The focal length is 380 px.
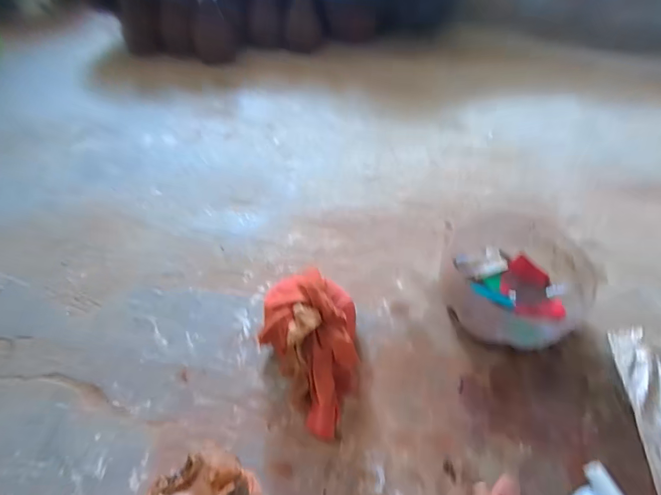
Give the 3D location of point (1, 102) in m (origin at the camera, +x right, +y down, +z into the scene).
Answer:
(-0.935, -0.413, 1.075)

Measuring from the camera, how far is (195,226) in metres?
0.85

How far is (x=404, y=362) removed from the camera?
65.3 centimetres

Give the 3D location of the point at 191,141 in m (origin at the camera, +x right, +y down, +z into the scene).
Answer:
(-0.384, -0.294, 1.042)

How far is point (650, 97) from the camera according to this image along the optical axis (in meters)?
1.30

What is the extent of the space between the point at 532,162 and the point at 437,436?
780mm

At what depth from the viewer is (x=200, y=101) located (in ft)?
3.74

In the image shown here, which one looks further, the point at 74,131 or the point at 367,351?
the point at 74,131

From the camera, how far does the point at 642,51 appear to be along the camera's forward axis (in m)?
1.42

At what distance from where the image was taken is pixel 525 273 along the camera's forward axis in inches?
29.56

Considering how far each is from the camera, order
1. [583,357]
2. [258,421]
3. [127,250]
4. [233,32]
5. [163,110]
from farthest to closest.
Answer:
[233,32] → [163,110] → [127,250] → [583,357] → [258,421]

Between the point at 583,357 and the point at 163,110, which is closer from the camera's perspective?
the point at 583,357

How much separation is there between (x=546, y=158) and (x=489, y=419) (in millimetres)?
753

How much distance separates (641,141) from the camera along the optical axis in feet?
3.65

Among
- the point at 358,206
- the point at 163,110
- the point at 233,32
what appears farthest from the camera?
the point at 233,32

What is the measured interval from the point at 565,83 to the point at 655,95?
316 millimetres

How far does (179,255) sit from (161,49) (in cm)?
95.2

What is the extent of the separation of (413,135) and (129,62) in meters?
0.99

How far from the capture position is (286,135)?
3.528 ft

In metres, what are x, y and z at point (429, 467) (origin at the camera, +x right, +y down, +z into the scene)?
(0.146, 0.324, 0.555)

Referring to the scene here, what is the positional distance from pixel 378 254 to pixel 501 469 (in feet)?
1.43

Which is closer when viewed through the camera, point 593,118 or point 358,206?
point 358,206

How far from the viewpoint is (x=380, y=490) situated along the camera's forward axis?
536 mm
